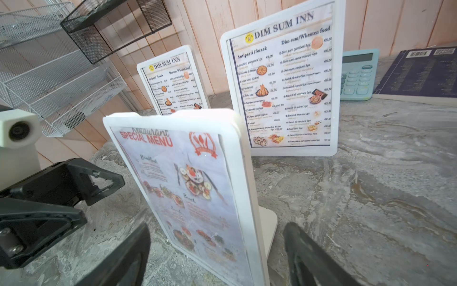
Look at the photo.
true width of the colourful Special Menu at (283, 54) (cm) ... 14.8
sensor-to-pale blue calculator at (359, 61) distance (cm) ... 38.2
